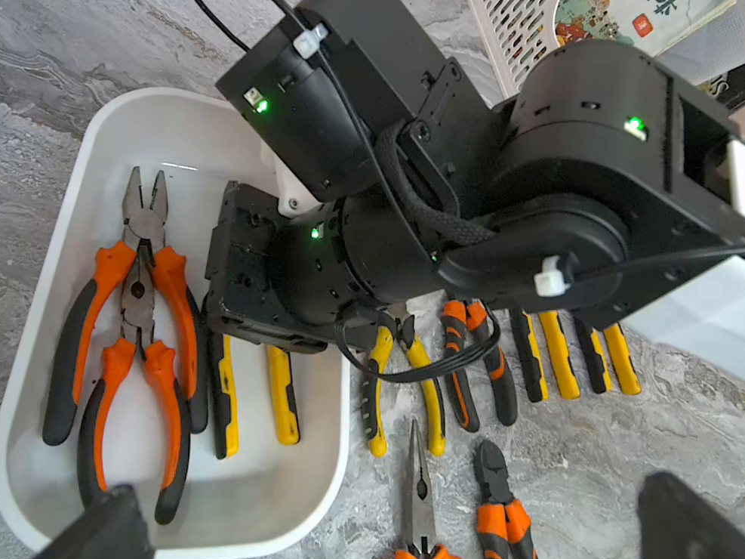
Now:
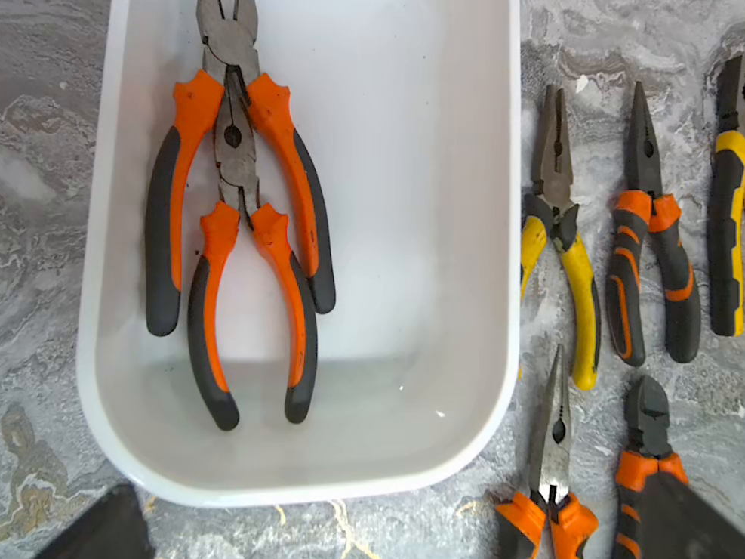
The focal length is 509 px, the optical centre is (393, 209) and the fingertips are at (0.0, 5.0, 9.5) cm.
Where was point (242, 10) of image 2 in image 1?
[157, 203]
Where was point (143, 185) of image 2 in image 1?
[60, 323]
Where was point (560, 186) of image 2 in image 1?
[398, 304]
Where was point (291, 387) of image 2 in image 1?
[163, 489]
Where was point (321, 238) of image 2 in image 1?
[200, 369]
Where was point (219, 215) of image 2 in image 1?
[118, 347]
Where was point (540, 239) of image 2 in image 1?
[388, 341]
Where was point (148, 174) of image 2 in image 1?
[65, 314]
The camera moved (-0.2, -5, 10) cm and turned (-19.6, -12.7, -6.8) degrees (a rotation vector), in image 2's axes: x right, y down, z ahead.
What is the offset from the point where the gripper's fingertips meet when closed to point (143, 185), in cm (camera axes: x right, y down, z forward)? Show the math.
In image 1: (60, 323)
Lens distortion: small
Without the rotation = (60, 323) rotated by (19.6, 12.7, 6.8) degrees = (204, 114)
Disparity in y = 114 - 185 = -71 px
Pixels from centre = 114 - 209 = -95 px
Depth = (focal length * move down - pixels from centre * move ahead) / disparity = (509 * (-5) - (-95) * 10) / (-71) = (-2545 - (-950)) / (-71) = -1595 / (-71) = 22.5 cm
Right of the camera = (x - centre x) * depth / focal length = (143 - 393) * 22.5 / 509 = -11.1 cm
Down from the camera = (y - centre y) * depth / focal length = (185 - 209) * 22.5 / 509 = -1.1 cm
Offset = (right, down, depth) - fingertips = (-11.1, -1.1, 22.5) - (0.0, 5.0, 9.5) = (-11.1, -6.1, 13.0) cm
Would the fingertips close on that exact spot? no
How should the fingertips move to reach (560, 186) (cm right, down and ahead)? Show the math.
In image 1: (398, 304)
Lens distortion: small, but non-square pixels can throw off triangulation
Estimated depth ≈ 28.9 cm
Right of the camera = (x - centre x) * depth / focal length = (560 - 393) * 28.9 / 509 = 9.5 cm
Down from the camera = (y - centre y) * depth / focal length = (186 - 209) * 28.9 / 509 = -1.3 cm
Offset = (right, down, depth) - fingertips = (9.5, -1.3, 28.9) - (0.0, 5.0, 9.5) = (9.5, -6.3, 19.4) cm
Would the fingertips close on that exact spot? no
